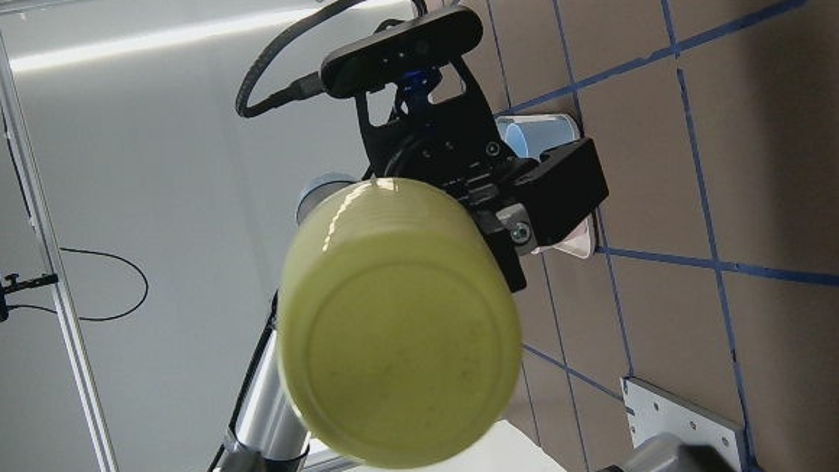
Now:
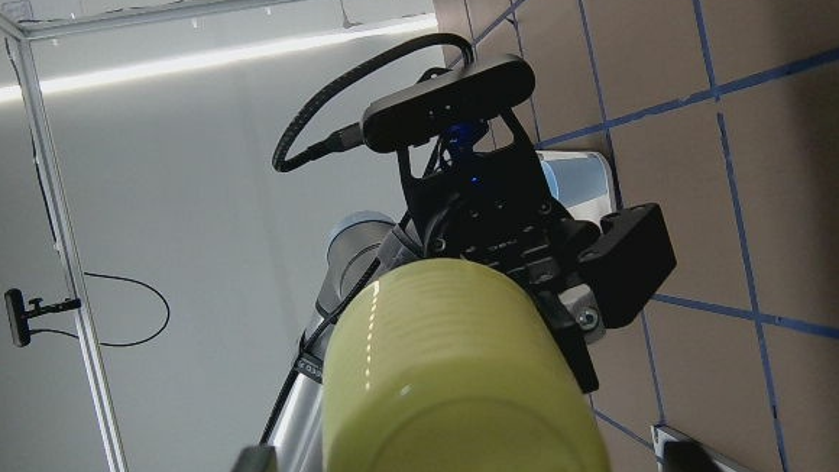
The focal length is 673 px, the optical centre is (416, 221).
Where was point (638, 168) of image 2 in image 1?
[605, 128]
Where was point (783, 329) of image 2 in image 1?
[741, 275]
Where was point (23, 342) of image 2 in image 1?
[1, 318]
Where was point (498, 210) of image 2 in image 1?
moved
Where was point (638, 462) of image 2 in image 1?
[608, 415]
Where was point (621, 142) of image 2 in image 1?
[588, 103]
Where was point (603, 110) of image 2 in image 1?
[571, 73]
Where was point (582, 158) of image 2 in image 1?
[551, 120]
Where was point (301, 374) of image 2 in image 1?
[274, 331]
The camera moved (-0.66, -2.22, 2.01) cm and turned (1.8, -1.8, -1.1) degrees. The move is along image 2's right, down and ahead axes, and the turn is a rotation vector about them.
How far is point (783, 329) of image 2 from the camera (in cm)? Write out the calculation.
Match in image 1: (741, 275)
Lens distortion: small
Without the rotation = (741, 275) rotated by (-1.8, 1.8, 1.1) degrees = (767, 304)
Disparity in y = 304 − 329 = -25 px
Pixels from centre = 304 − 221 = 83 px
Depth = (focal length × move down − pixels from centre × move ahead) / disparity = (673 × (-2.22) − 83 × 2.01) / (-25) = (-1494.06 − 166.83) / (-25) = -1660.89 / (-25) = 66.4 cm
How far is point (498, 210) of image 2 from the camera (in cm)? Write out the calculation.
Match in image 1: it moved, so can't triangulate
Depth by eye ≈ 31.2 cm
